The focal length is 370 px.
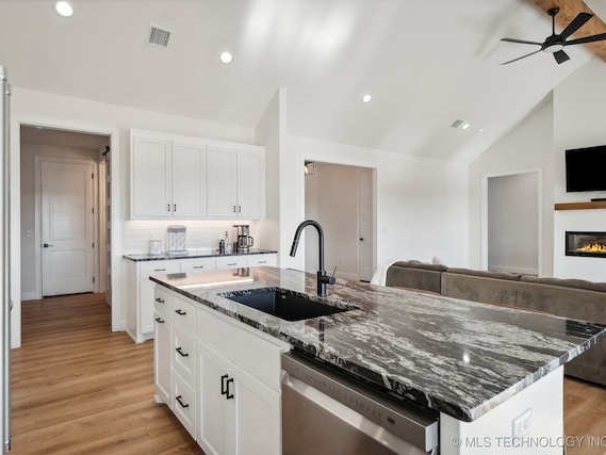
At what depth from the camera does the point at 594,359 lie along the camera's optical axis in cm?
290

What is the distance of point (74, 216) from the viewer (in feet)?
22.4

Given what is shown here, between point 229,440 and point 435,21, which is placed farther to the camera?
point 435,21

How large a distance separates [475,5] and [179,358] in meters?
4.80

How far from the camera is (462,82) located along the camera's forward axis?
18.5 feet

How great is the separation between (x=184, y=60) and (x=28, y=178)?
4.29 meters

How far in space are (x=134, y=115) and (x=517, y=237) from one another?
27.8 ft

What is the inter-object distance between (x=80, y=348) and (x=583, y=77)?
815cm

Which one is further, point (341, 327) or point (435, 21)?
point (435, 21)

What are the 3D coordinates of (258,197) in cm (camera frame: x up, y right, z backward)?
(43, -64, -532)

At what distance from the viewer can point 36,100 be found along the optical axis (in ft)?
13.2

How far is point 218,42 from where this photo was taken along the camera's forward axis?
157 inches

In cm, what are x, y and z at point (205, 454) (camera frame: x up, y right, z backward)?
(-126, -54, -205)

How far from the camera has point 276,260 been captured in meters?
5.19

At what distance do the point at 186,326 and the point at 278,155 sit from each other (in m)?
3.34

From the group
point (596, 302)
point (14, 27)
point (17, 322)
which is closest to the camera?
point (596, 302)

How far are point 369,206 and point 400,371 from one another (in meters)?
6.91

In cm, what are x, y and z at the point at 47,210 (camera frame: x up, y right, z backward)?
(30, -454, -659)

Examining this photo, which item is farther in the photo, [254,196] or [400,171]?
[400,171]

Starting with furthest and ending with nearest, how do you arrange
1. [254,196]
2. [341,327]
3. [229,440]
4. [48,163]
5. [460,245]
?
1. [460,245]
2. [48,163]
3. [254,196]
4. [229,440]
5. [341,327]

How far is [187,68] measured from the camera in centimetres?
423

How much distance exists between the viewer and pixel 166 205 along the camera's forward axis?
453 cm

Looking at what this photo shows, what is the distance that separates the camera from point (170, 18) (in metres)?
3.60
